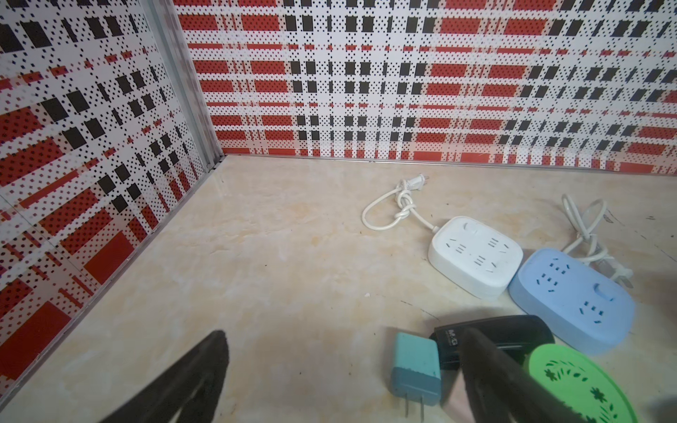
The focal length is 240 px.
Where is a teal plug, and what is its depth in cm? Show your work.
Position in the image: (414, 376)
Edges: (391, 374), (440, 380)
Span in pixels = sqrt((440 - 391)^2 + (380 - 374)^2) = 49 px
Physical span: about 4.2 cm
Distance from the camera = focal length * physical span / span in pixels = 240 * 4.2 / 49 = 20.6 cm
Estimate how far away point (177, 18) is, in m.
0.43
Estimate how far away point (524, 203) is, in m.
0.43
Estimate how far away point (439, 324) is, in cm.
26.9
